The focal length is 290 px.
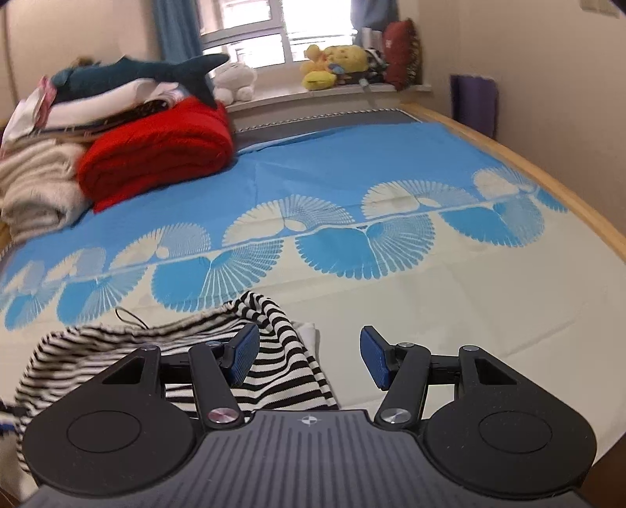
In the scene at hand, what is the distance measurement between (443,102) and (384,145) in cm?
65.4

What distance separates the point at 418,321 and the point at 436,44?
137.7cm

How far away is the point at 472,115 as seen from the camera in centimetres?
102.1

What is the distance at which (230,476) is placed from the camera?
0.129ft

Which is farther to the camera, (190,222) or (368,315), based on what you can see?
(190,222)

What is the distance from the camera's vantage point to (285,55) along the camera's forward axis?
1.76m

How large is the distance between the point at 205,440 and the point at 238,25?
2.35 meters

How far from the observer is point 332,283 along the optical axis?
0.45 metres

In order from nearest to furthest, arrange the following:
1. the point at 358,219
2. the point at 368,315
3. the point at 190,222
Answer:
the point at 368,315
the point at 358,219
the point at 190,222

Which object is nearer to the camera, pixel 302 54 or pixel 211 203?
pixel 211 203

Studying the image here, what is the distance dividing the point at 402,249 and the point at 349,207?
17.3 cm

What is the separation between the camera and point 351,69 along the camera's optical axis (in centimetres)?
120.7

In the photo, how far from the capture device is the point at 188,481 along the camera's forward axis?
36 millimetres

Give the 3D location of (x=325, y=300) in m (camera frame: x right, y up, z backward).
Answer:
(0.021, -0.053, -0.423)

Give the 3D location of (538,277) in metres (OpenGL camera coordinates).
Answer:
(0.375, -0.023, -0.377)

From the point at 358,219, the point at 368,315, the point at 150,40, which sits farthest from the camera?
the point at 150,40

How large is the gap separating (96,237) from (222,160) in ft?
1.56

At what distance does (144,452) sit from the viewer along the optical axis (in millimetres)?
40

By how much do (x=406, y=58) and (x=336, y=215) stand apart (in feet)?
3.55

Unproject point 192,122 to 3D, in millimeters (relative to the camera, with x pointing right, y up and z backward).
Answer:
(-376, 449, -801)

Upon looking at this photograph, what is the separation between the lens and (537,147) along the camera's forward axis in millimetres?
837

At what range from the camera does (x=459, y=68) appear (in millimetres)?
1074

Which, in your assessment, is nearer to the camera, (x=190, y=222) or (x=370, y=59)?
(x=190, y=222)
